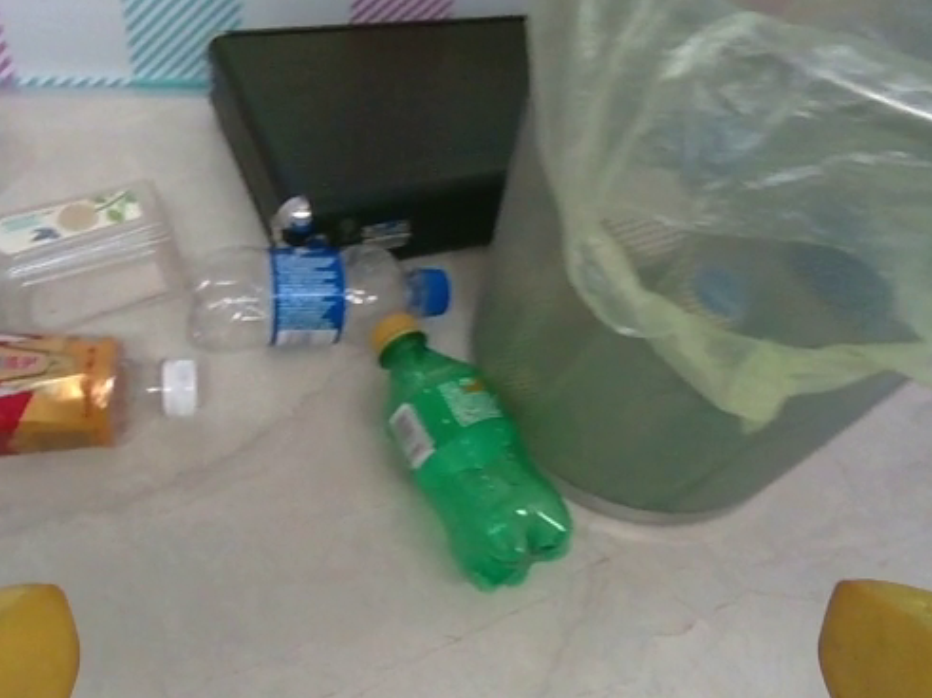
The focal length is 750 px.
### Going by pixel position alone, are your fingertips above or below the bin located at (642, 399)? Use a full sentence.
In the image, the fingertips are below the bin located at (642, 399).

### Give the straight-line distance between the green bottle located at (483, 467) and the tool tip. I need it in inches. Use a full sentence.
The green bottle located at (483, 467) is located 11.0 in from the end effector's fingertips.

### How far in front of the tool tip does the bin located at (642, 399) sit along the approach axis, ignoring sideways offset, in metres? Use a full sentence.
The approach-axis offset between the TCP and the bin located at (642, 399) is 0.220 m.

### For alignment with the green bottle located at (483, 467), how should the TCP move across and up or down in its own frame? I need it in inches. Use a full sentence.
To line the gripper up with the green bottle located at (483, 467) in its own frame, it should move 0.8 in to the right and 5.7 in down.

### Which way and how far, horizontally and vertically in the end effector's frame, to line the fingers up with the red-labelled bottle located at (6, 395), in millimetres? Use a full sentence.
The sideways and vertical offset from the gripper's axis to the red-labelled bottle located at (6, 395) is 201 mm to the left and 99 mm down.

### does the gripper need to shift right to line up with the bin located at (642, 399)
yes

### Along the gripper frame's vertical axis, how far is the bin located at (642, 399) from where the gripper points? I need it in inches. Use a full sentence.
The TCP, moving up or down in the gripper frame to center on the bin located at (642, 399), needs to go 3.8 in down.

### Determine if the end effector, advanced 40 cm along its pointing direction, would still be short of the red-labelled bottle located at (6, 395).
no

